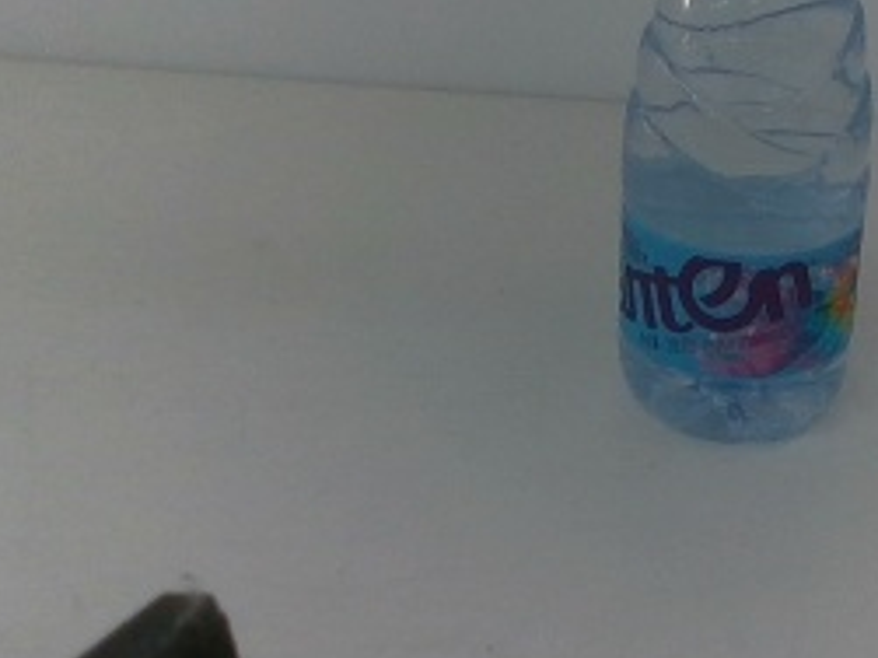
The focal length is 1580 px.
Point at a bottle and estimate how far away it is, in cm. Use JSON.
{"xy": [750, 99], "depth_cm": 39.0}
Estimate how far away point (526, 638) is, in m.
0.367
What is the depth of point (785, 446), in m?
0.439
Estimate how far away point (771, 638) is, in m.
0.371
